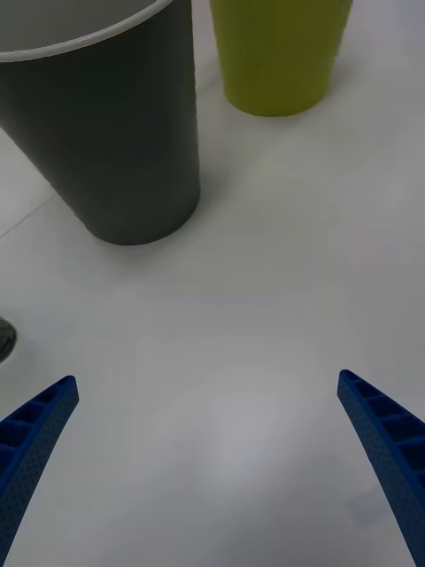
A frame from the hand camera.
Who's farther from the camera here, the green bin located at 279,53 or the gray bin located at 106,125? Tell me briefly.
The green bin.

Estimate the distance that separates the spot at pixel 179,158 and the green bin located at 279,53. Tell me briefly.
I'd say 0.209 m.

Please verify whether the lens is less than 0.1 m from the spot at pixel 79,462.
no

What is the depth value of the spot at pixel 314,231? Tell me briefly.
About 0.393 m from the camera.

Work out which of the spot at pixel 111,441 and the spot at pixel 382,533 is closer to the camera. Tell me briefly.
The spot at pixel 382,533 is nearer.

